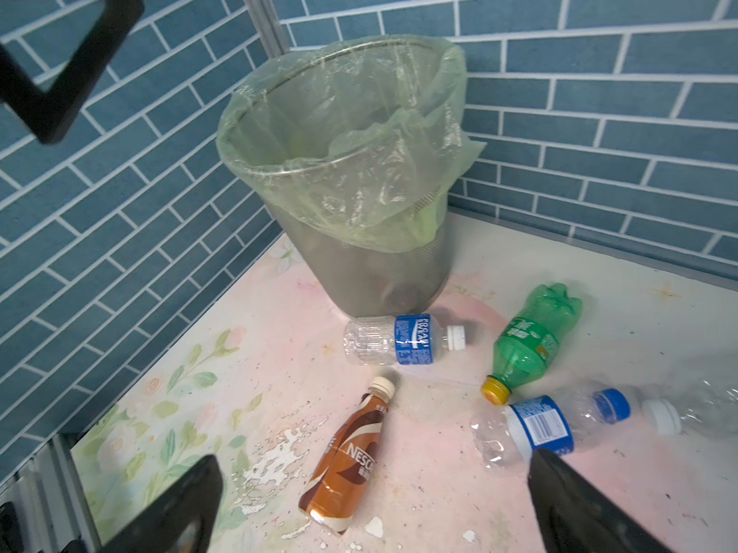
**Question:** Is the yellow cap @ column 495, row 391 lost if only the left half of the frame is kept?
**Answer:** Yes

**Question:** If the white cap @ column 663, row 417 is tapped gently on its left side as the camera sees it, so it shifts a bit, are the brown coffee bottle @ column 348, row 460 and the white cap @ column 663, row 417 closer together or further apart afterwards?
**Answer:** Further apart

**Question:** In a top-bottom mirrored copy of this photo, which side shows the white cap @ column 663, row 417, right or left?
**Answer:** Right

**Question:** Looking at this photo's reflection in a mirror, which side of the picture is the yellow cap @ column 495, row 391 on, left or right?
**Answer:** Left

